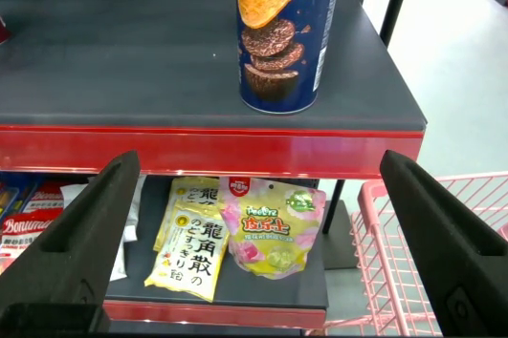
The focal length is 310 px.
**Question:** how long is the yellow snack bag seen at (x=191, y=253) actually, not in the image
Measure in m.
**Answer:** ~0.178 m

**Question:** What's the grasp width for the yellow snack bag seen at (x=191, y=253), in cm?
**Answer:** ~12.0 cm

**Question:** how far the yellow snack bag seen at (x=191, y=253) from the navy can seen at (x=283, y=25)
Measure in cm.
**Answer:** ~50.9 cm

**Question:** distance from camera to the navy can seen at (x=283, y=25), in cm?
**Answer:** ~20.6 cm

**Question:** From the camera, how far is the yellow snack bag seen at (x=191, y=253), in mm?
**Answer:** ~626 mm

